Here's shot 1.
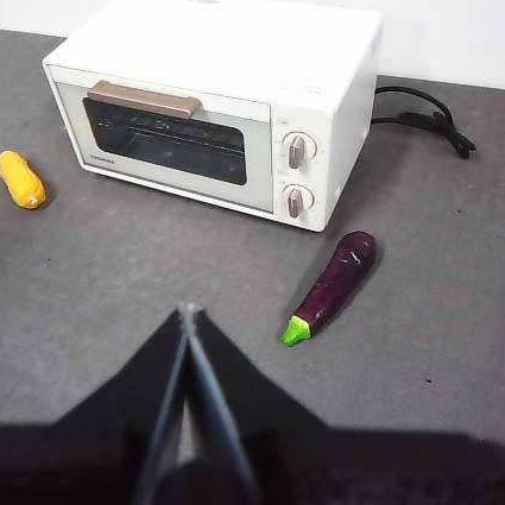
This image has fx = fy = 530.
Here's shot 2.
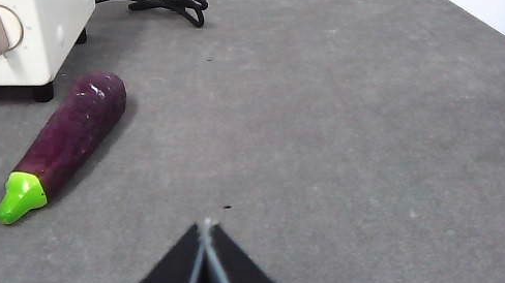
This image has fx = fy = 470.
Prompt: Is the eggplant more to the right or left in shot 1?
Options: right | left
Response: right

